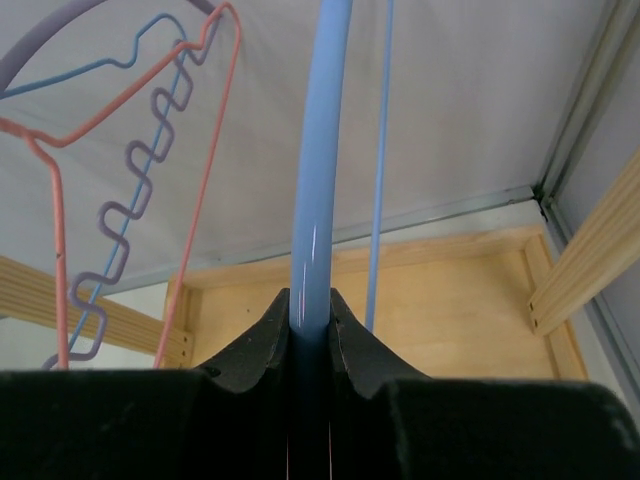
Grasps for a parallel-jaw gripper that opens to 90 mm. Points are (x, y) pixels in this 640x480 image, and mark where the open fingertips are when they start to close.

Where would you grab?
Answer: [[361, 297], [383, 299]]

